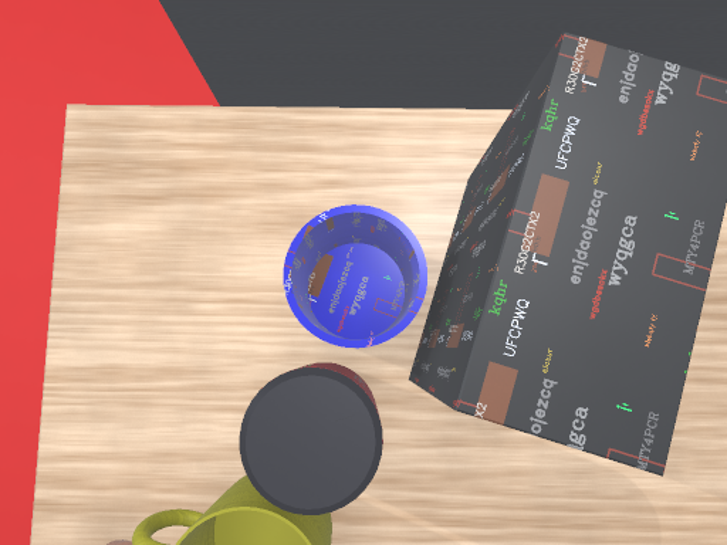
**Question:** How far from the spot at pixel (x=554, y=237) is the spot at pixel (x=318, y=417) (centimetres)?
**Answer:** roughly 15.0 cm

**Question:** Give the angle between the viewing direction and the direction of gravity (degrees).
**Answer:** roughly 8 degrees

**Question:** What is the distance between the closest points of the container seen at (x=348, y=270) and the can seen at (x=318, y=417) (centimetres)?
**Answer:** roughly 1.3 cm

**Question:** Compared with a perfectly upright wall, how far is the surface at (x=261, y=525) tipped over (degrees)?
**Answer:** roughly 90 degrees

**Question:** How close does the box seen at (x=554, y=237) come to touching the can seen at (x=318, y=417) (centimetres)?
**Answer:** roughly 2.7 cm

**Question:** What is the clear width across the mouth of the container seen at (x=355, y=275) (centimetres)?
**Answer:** roughly 7.2 cm

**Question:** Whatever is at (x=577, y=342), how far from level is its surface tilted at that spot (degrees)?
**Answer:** roughly 0 degrees

